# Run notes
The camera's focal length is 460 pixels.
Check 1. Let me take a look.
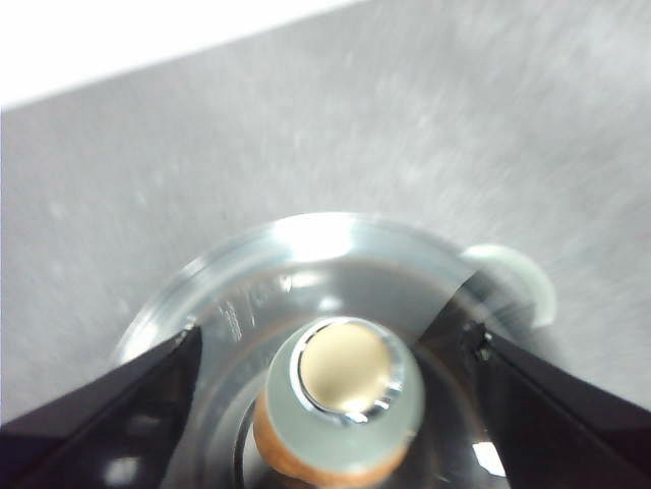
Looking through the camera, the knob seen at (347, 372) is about 0.19 metres away.
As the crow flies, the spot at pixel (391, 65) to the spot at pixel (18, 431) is 0.64 metres.
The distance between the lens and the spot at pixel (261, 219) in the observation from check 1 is 0.47 metres.
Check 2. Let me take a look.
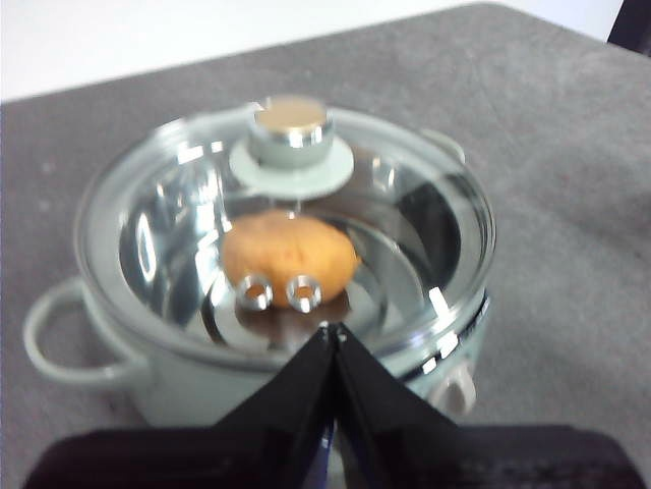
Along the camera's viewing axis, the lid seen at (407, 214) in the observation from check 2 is 0.36 metres out.
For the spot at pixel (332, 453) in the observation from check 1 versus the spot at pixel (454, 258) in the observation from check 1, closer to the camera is the spot at pixel (332, 453) in the observation from check 1.
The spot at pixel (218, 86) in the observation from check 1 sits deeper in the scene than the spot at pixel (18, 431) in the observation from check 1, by 0.52 metres.
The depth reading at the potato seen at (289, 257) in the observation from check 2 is 0.30 metres.
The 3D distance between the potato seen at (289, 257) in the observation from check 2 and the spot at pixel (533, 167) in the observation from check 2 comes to 0.39 metres.
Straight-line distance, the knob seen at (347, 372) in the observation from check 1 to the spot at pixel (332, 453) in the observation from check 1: 0.03 metres.
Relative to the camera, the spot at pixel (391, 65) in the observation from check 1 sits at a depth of 0.63 metres.
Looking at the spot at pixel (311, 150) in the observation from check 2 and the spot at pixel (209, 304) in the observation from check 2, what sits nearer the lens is the spot at pixel (311, 150) in the observation from check 2.
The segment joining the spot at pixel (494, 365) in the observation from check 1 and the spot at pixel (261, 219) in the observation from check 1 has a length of 0.38 metres.
